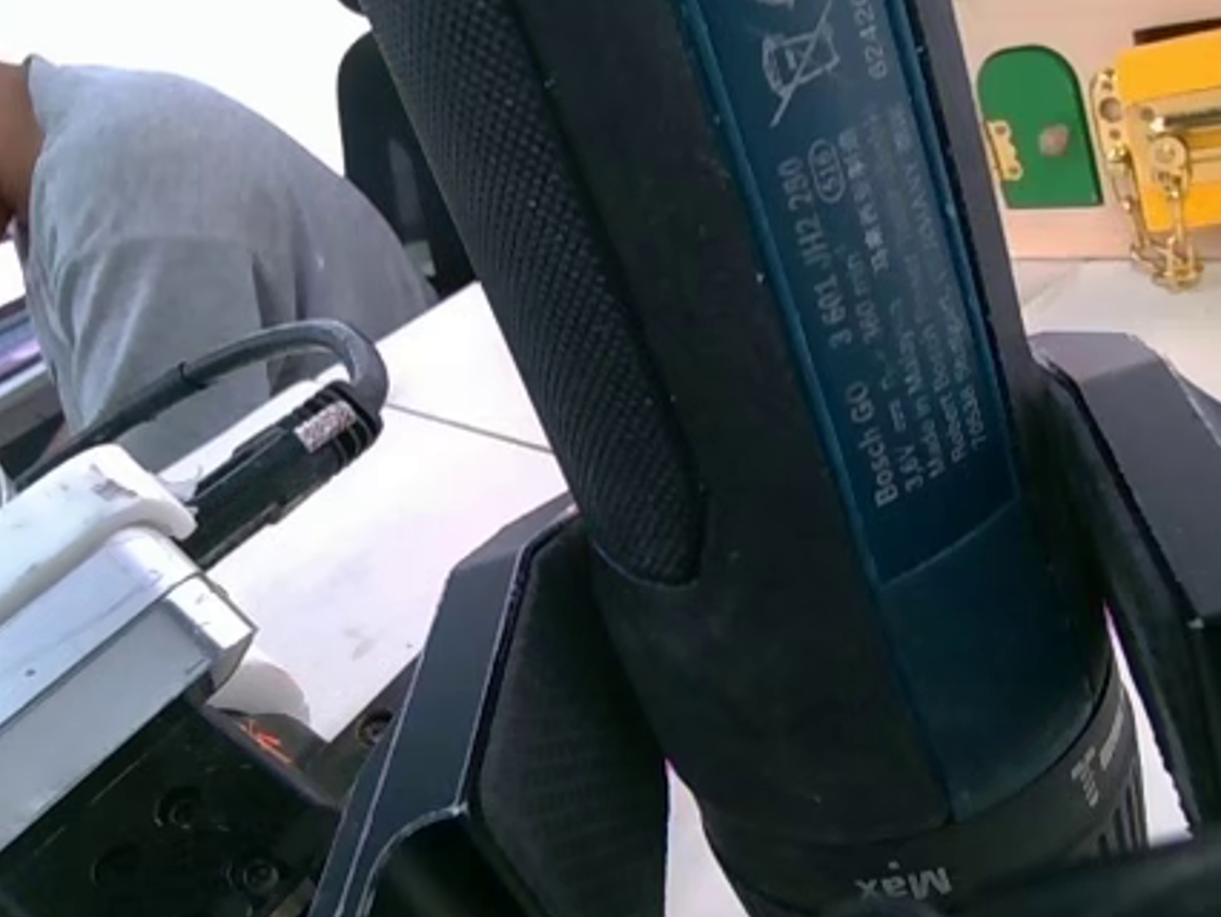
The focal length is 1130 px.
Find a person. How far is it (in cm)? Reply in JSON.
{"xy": [116, 239], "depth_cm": 83.2}
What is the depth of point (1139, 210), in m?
0.421
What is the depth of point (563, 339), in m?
0.064
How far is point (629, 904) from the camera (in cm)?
7.2
